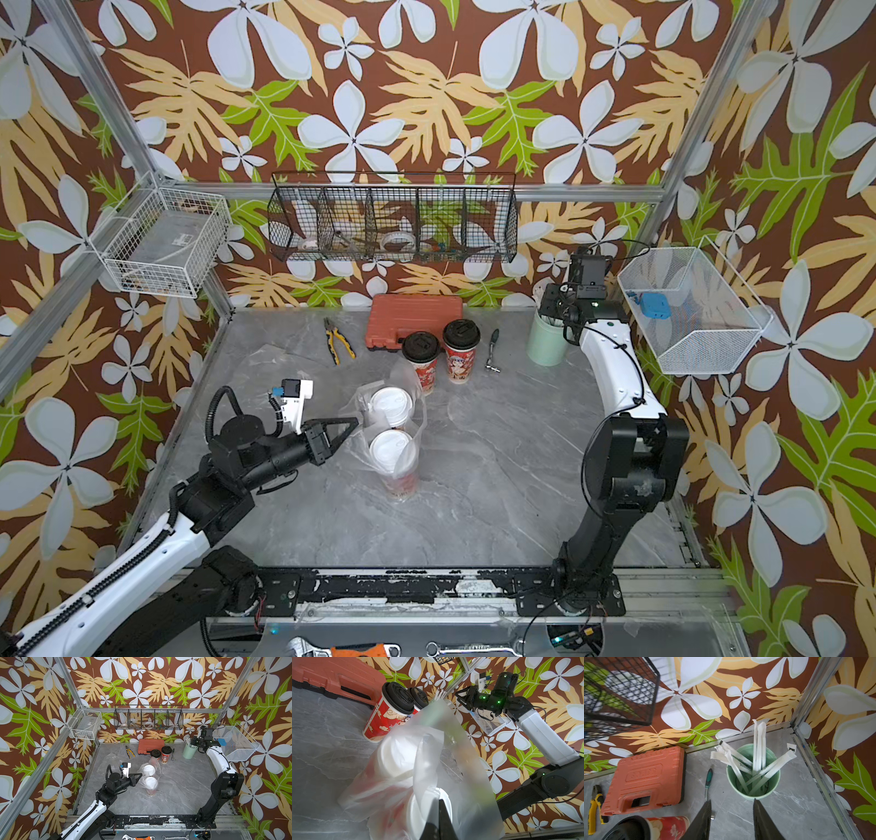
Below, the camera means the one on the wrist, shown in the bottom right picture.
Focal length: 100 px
### Looking at the image, does the black-lid cups near <631, 830> sit to the right of the end effector?
no

### The black-lid cups near <631, 830>: how far in front of the fingers, along the direction the hand points, in centimetres?
3.2 centimeters

